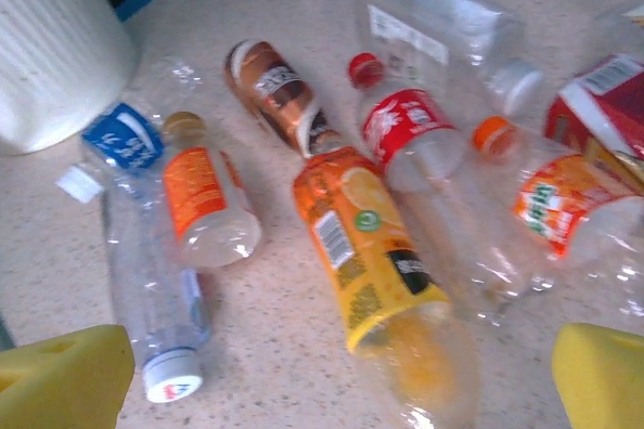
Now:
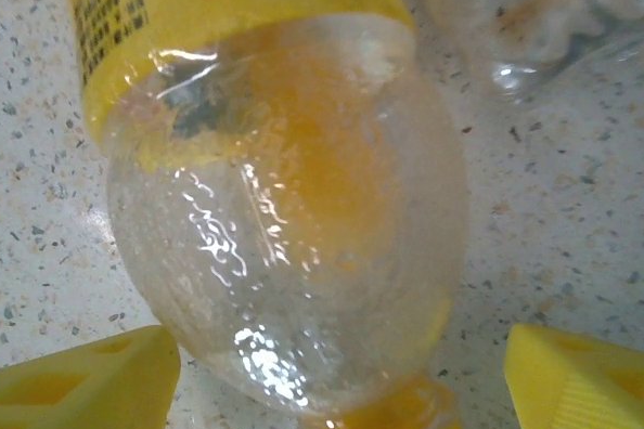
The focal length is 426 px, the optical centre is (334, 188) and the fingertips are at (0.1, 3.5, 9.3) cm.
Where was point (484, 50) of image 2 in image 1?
[477, 308]
